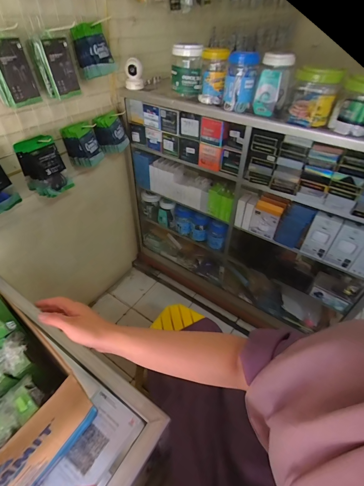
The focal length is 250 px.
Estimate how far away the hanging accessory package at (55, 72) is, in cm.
80.9
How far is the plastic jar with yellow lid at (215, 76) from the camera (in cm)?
87.8
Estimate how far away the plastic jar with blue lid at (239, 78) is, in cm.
82.2
